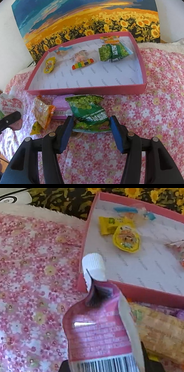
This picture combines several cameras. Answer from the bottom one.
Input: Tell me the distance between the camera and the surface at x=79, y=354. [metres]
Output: 0.073
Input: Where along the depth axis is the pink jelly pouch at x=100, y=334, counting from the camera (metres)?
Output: 0.076
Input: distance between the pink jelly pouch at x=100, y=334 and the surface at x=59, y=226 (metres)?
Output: 0.187
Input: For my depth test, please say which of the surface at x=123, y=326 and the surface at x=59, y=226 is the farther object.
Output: surface at x=59, y=226
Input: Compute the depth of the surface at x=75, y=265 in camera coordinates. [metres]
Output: 0.207
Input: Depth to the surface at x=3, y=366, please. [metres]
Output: 0.134
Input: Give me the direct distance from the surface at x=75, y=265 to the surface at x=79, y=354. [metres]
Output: 0.143
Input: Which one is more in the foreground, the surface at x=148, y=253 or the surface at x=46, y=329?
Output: surface at x=46, y=329
